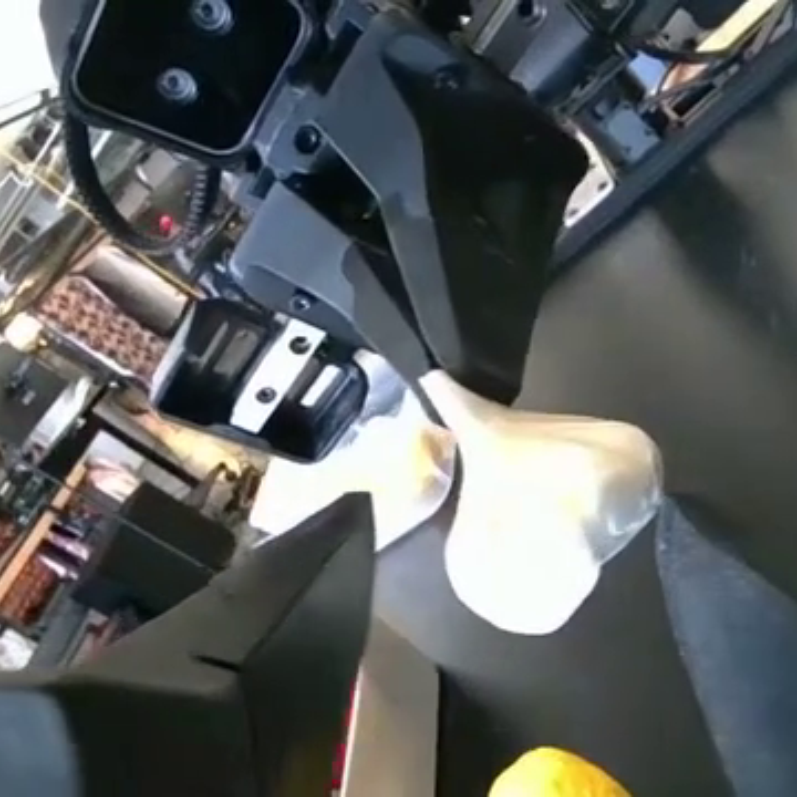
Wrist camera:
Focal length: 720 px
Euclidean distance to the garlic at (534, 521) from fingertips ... 1.1 centimeters.
